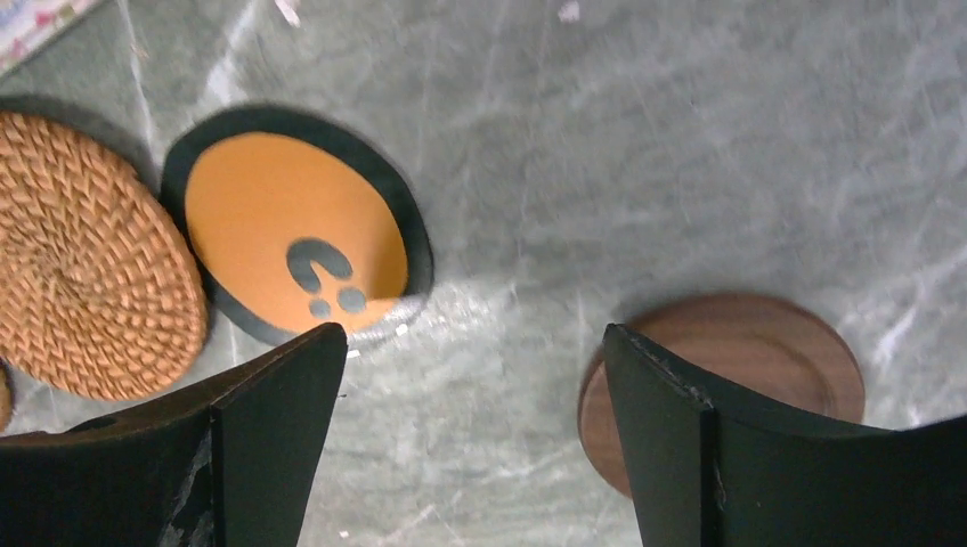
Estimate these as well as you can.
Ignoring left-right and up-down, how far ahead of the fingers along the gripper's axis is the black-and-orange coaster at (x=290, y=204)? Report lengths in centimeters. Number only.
3.4
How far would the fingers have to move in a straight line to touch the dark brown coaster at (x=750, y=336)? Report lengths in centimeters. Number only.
8.4
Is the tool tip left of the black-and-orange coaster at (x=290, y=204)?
Nope
